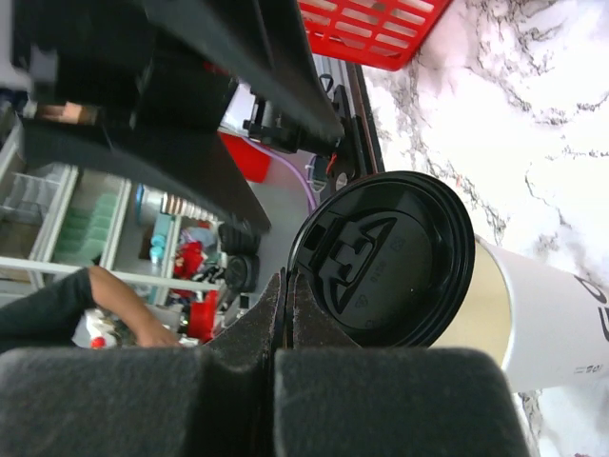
The camera is separated from the spot at pixel 499,14 by 33.3 centimeters.
The estimated depth of the spot at pixel 191,296 from the camera is 220.4 centimeters.
From the viewpoint of this photo, the spot at pixel 503,195 is 29.6 centimeters away.
A straight line from the spot at pixel 587,182 to the spot at pixel 191,296 would be 218.7 centimeters long.
Between the spot at pixel 199,266 and the spot at pixel 164,427, the one more in the foreground is the spot at pixel 164,427.
The depth of the spot at pixel 587,182 is 24.0 centimeters.
